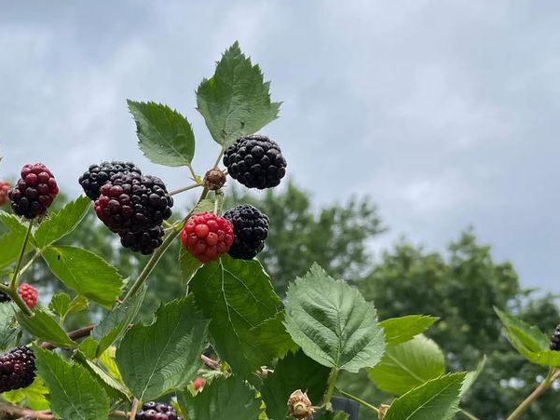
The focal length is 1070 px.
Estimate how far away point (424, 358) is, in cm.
42.2
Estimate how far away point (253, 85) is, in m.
0.332
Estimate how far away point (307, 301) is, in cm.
32.9
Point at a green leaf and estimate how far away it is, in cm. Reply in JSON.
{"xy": [236, 309], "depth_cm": 33.1}
